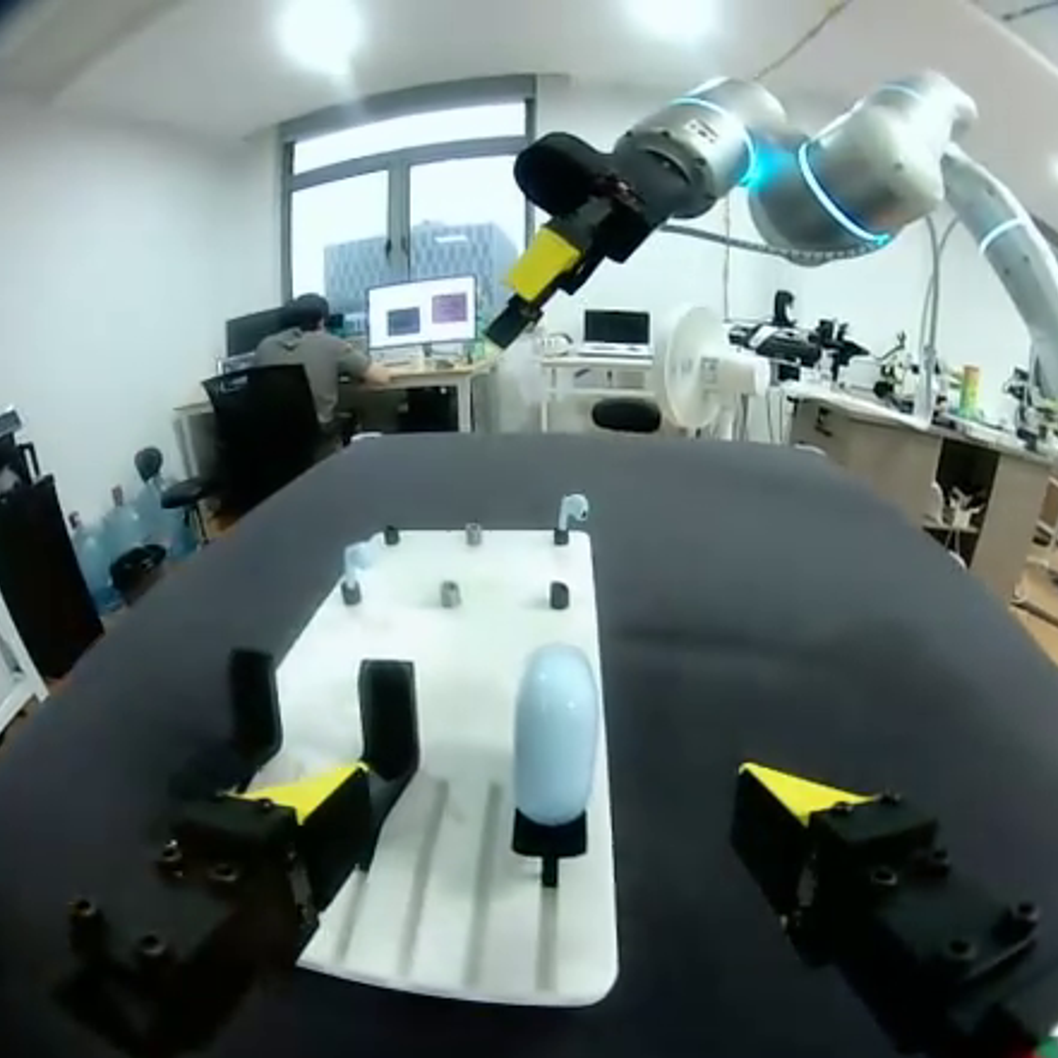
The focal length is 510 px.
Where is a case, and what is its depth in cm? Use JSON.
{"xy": [560, 728], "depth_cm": 12.6}
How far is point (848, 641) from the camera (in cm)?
24.9
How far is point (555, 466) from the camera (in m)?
0.527
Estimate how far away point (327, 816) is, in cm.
8.3
